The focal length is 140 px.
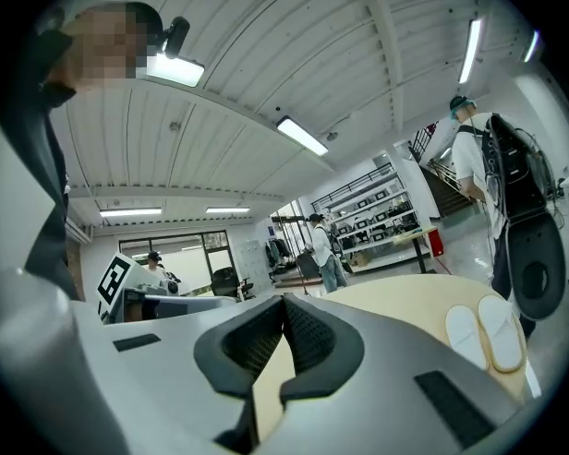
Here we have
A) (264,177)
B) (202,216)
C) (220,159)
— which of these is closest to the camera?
(220,159)

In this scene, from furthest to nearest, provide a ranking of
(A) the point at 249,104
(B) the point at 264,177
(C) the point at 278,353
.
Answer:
(B) the point at 264,177 > (A) the point at 249,104 > (C) the point at 278,353

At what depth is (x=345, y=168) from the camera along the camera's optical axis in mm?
3405

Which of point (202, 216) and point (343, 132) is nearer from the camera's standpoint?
point (343, 132)

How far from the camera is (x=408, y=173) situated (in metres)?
2.400

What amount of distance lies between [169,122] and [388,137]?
4223 mm

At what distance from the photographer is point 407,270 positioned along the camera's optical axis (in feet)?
6.840

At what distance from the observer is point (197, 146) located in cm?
167.4

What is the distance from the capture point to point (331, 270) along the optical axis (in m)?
2.167

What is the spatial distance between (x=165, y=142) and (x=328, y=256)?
290.9 cm

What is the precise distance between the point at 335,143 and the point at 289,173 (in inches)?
51.80

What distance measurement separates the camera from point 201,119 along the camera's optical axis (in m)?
1.307

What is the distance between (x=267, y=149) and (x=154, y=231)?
3937mm

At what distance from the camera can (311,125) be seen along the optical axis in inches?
79.98

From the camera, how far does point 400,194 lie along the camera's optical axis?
8.173 ft

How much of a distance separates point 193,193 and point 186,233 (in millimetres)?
2072

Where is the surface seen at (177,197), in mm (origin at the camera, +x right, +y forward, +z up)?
(-2137, 2355, 585)

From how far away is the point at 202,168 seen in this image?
7.111 feet

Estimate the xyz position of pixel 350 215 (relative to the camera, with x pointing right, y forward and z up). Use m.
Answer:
(1.559, 3.102, 0.280)

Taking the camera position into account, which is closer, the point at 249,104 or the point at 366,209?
the point at 249,104

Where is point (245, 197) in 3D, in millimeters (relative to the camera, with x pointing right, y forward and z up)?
(-1060, 3630, 823)

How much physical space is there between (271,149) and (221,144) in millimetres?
906
